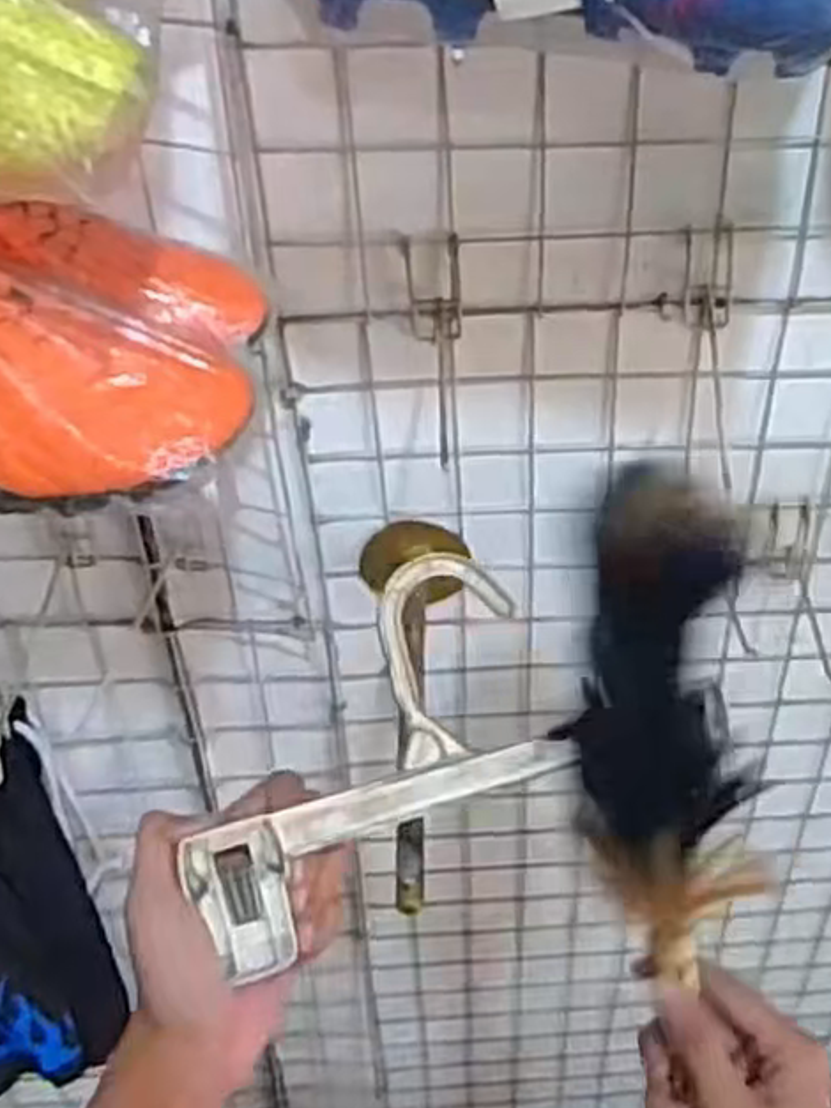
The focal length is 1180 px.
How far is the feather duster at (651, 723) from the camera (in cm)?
52.0
